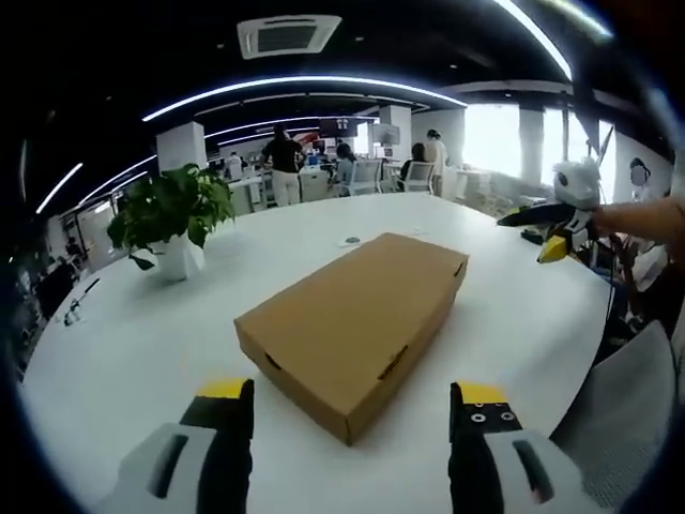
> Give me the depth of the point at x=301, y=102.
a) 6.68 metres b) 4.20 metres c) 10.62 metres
b)
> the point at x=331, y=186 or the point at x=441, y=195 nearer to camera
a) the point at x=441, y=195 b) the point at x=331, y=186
b)
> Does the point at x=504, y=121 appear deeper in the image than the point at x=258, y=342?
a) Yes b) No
a)
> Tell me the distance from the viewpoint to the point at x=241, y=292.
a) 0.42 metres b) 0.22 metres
a)
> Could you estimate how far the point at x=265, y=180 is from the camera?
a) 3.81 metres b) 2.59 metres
b)
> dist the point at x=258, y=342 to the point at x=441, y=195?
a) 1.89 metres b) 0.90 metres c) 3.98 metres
c)
